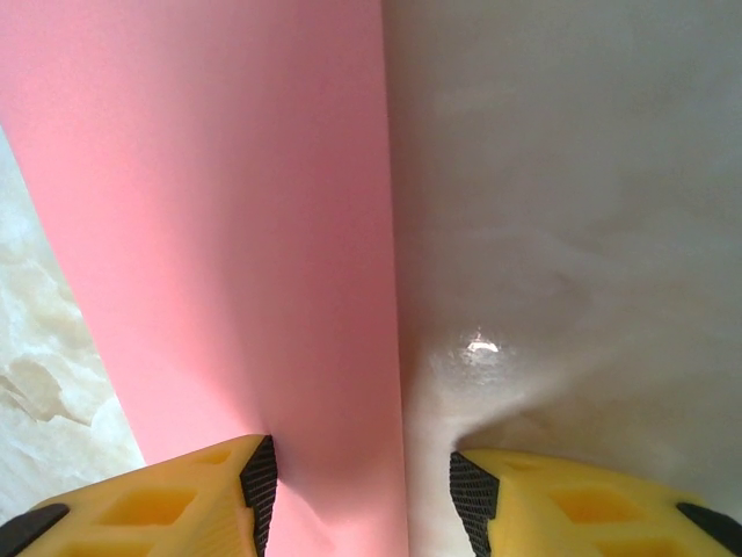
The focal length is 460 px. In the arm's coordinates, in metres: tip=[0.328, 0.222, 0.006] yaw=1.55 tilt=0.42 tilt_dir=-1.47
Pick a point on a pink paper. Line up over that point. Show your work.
Pink paper: pixel (199, 142)
Going straight down, the gripper lands at: (374, 455)
Error right in the image ≈ -0.028 m
Error up in the image ≈ 0.061 m
Image right, in the arm's axes = (cos(yaw), sin(yaw)) = (cos(1.55), sin(1.55)) = (0.021, 1.000)
Image up, in the arm's axes = (-sin(yaw), cos(yaw)) = (-1.000, 0.021)
Move = error right * image right + error up * image up = -0.028 * (0.021, 1.000) + 0.061 * (-1.000, 0.021) = (-0.062, -0.027) m
Target = tip + move = (0.328, 0.222) + (-0.062, -0.027) = (0.266, 0.195) m
Length of the move = sqrt((-0.062)^2 + (-0.027)^2) = 0.068 m
Already lined up (within 0.02 m)? 0.068 >= 0.02, so no
